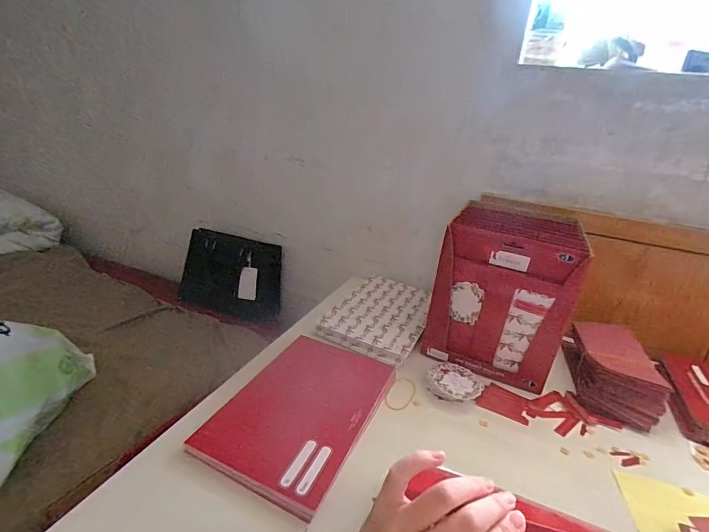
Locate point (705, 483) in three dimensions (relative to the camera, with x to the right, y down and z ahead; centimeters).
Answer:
(44.3, 27.5, 47.5)

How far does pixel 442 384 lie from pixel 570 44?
3.244ft

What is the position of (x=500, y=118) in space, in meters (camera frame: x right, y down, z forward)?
(0.292, -0.295, 0.754)

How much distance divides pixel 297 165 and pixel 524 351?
68.1 cm

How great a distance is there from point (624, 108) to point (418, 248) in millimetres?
468

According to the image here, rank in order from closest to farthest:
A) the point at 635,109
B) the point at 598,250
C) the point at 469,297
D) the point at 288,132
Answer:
the point at 469,297, the point at 635,109, the point at 598,250, the point at 288,132

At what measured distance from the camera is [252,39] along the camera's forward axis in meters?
0.824

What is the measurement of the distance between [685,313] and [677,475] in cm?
35.6

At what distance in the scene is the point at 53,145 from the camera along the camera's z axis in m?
0.808

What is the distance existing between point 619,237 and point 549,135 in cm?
24.3

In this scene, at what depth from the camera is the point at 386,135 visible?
86.2cm

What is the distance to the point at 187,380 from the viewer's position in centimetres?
70.4

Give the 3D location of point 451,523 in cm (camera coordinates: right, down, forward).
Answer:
(5.8, 15.5, 22.6)

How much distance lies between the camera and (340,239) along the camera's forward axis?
3.289ft

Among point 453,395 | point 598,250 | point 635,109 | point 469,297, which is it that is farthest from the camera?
point 598,250

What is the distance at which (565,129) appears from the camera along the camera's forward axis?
2.327ft

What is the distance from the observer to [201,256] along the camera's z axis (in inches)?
40.59

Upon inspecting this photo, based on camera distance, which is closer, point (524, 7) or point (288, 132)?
point (524, 7)

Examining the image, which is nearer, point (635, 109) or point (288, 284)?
point (635, 109)

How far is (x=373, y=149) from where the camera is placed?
0.888m

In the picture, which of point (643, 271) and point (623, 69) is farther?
point (643, 271)

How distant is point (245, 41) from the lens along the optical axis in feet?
2.734

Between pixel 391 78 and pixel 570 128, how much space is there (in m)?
0.370
